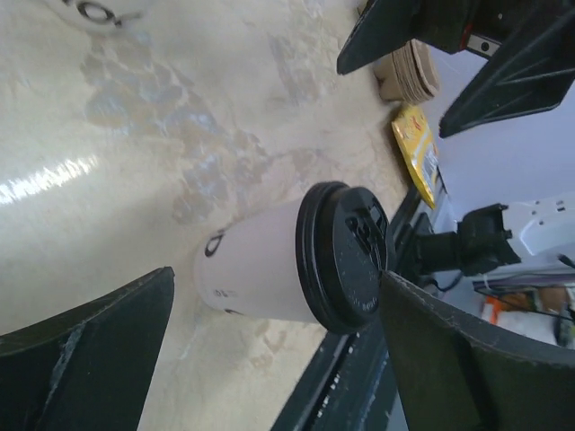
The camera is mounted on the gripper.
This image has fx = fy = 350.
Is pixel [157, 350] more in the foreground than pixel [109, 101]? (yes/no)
yes
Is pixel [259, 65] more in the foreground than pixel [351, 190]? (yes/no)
no
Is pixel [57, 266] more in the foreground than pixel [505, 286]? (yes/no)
yes
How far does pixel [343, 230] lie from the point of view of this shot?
7.3 inches
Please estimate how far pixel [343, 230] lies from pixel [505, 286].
33.6 inches
